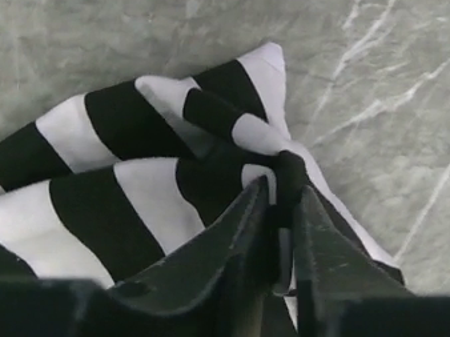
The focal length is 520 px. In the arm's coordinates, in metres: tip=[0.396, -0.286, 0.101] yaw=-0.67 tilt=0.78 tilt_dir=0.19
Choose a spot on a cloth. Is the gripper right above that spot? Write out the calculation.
Cloth: pixel (133, 165)
Where the gripper would land: (214, 146)
Gap right in the image ≈ -0.028 m
Gap up in the image ≈ -0.004 m
Image right, in the arm's axes = (cos(yaw), sin(yaw)) = (cos(-0.67), sin(-0.67)) = (0.784, -0.621)
Image up, in the arm's axes = (-sin(yaw), cos(yaw)) = (0.621, 0.784)
Move = gap right * image right + gap up * image up = -0.028 * (0.784, -0.621) + (-0.004) * (0.621, 0.784) = (-0.024, 0.014) m
New position = tip + move = (0.396, -0.286) + (-0.024, 0.014) = (0.372, -0.272) m
Distance to move = sqrt((-0.024)^2 + 0.014^2) = 0.028 m
Lined up (within 0.02 m)? 0.028 >= 0.02, so no
